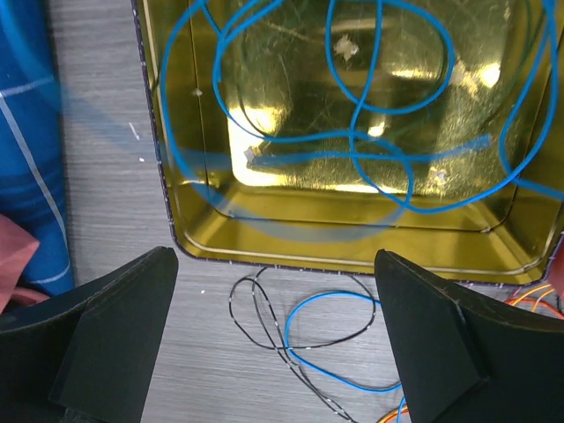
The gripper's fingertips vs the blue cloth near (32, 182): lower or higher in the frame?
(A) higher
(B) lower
(B)
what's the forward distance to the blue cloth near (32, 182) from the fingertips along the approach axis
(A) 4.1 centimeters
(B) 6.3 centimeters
(B)
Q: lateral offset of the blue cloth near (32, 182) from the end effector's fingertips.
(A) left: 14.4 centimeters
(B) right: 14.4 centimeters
(A)
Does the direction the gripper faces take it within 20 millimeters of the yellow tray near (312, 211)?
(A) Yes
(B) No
(B)
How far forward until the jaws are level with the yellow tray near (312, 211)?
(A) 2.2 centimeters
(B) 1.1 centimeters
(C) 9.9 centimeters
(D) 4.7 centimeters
(D)
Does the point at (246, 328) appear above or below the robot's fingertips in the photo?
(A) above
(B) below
(B)
